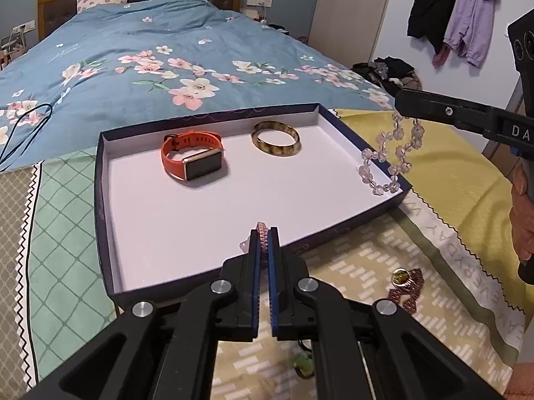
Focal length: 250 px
Which horizontal direction in the camera image points from the orange watch near (207,161) toward the green charm near (303,363): right or left? Answer: right
Would nudging the orange watch near (207,161) rightward in the camera's view give it more room from the green charm near (303,363)? Answer: no
Should the photographer's focus distance for the orange watch near (207,161) be set nearer or farther compared with that for the green charm near (303,363)? Answer: farther
